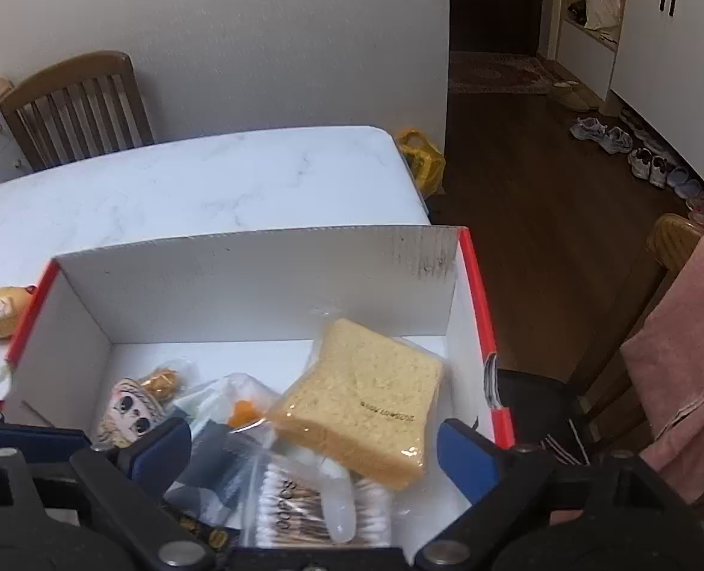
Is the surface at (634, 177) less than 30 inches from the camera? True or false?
False
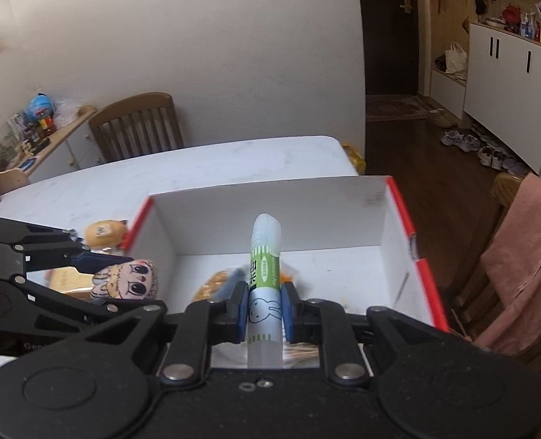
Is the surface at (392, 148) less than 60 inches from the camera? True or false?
False
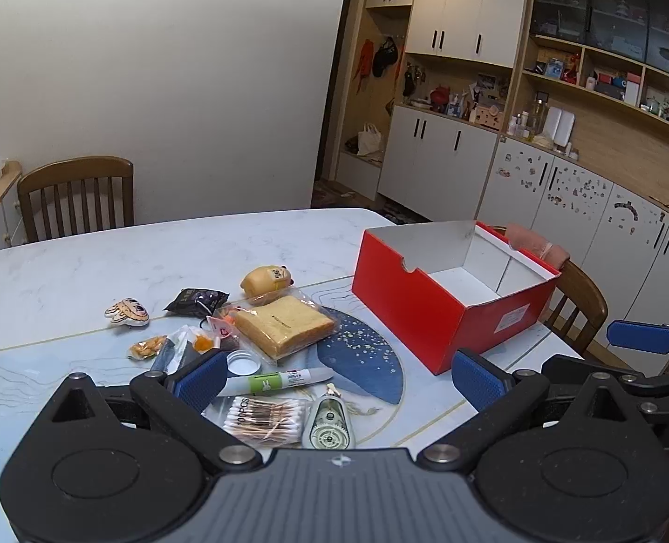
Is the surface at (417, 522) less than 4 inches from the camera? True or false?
True
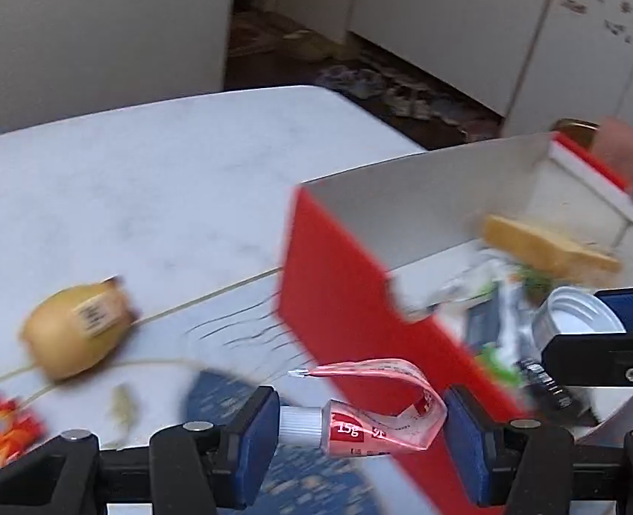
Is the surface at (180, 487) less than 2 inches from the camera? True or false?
False
